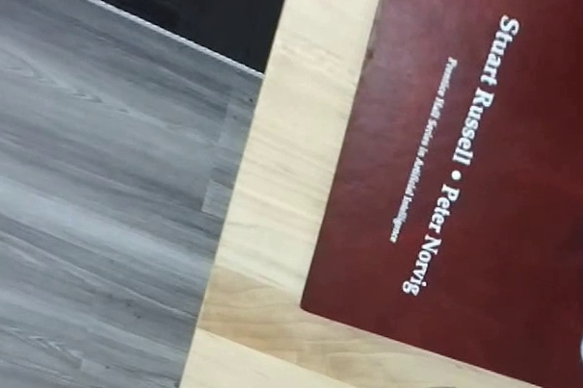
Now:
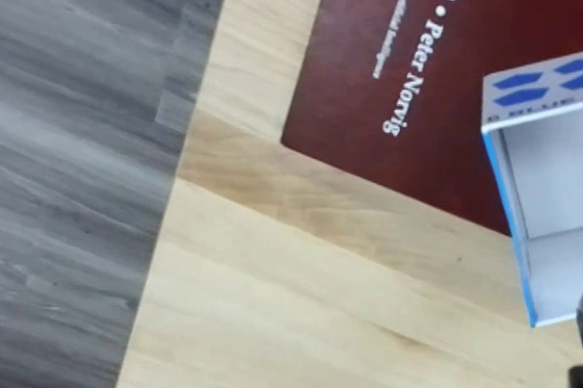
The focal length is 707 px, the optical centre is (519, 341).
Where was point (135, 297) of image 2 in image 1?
[182, 378]
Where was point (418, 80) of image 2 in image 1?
[436, 241]
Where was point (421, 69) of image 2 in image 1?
[439, 231]
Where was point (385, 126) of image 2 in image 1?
[405, 286]
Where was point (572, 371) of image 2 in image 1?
moved
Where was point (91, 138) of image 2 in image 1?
[141, 229]
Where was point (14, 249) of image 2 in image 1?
[70, 336]
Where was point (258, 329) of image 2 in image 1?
out of view
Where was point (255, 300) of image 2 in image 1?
out of view
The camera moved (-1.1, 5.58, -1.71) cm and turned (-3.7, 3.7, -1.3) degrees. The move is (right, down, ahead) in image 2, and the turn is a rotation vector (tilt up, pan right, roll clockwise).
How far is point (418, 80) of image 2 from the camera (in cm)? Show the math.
Match in image 1: (436, 241)
Lens distortion: small
With the camera's turn undone = (436, 241) rotated by (3.7, -3.7, 1.3) degrees = (391, 190)
Parallax in y = 190 - 80 = 110 px
Pixels from centre = 190 - 341 = -151 px
Depth = (focal length × move down - pixels from centre × move ahead) / parallax = (707 × 5.58 - (-151) × (-1.71)) / 110 = (3945.06 - 258.21) / 110 = 3686.85 / 110 = 33.5 cm
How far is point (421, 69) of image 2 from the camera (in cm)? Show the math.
Match in image 1: (439, 231)
Lens distortion: small
With the camera's turn undone = (439, 231) rotated by (3.7, -3.7, 1.3) degrees = (394, 180)
Parallax in y = 180 - 69 = 111 px
Pixels from centre = 180 - 341 = -161 px
Depth = (focal length × move down - pixels from centre × move ahead) / parallax = (707 × 5.58 - (-161) × (-1.71)) / 111 = (3945.06 - 275.31) / 111 = 3669.75 / 111 = 33.1 cm
